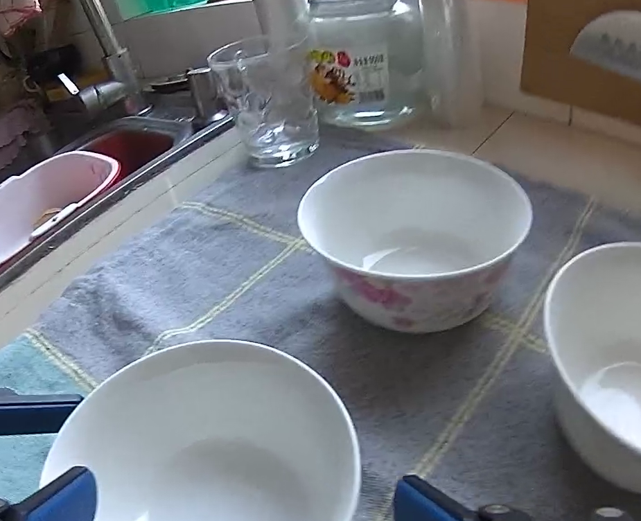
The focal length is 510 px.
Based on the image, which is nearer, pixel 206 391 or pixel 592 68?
pixel 206 391

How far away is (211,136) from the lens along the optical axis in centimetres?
49.5

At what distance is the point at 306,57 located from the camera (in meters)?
0.383

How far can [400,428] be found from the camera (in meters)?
0.210

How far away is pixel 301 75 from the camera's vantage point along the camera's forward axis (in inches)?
15.10

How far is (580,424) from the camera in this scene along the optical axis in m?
0.155

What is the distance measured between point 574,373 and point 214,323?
0.613 ft

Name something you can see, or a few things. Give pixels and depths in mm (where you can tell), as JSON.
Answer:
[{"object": "cloth", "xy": [195, 271], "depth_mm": 321}, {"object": "glass", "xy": [267, 105]}, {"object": "jar", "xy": [364, 57], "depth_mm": 410}, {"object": "sink", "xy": [42, 209]}]

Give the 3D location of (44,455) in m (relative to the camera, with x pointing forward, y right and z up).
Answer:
(0.218, -0.138, -0.095)

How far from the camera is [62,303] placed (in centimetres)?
31.1

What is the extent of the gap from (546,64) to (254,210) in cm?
24.1

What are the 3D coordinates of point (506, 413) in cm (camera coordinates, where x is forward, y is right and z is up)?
(20.8, 8.3, -6.3)

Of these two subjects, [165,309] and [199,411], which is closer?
[199,411]

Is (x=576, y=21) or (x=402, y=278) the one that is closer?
(x=402, y=278)

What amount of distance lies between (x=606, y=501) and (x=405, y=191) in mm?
187

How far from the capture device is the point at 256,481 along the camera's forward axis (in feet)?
0.502

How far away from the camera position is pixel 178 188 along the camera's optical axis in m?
0.424

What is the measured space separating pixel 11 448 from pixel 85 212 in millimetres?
241
